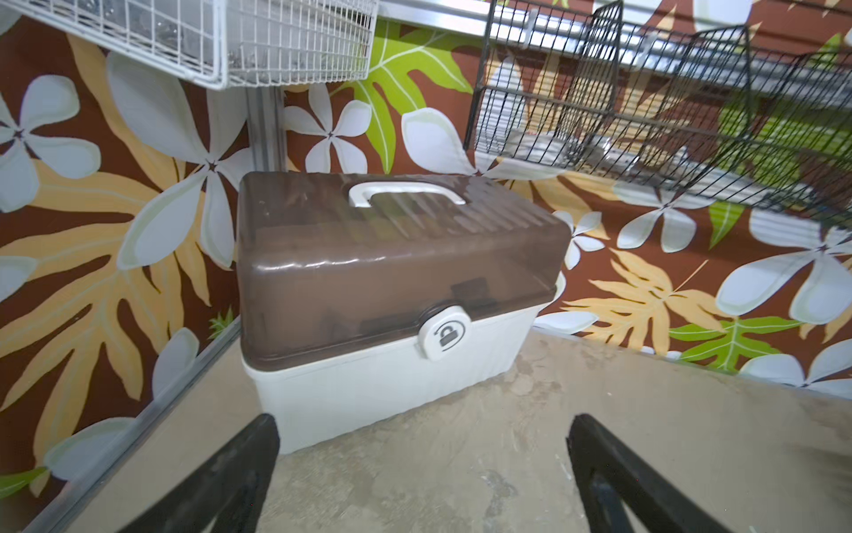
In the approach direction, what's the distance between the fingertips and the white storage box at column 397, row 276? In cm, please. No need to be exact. 14 centimetres
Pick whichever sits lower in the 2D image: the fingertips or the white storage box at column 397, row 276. the fingertips
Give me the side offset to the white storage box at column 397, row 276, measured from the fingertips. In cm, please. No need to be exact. 2 centimetres to the left
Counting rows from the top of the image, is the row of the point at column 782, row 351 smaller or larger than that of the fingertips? smaller
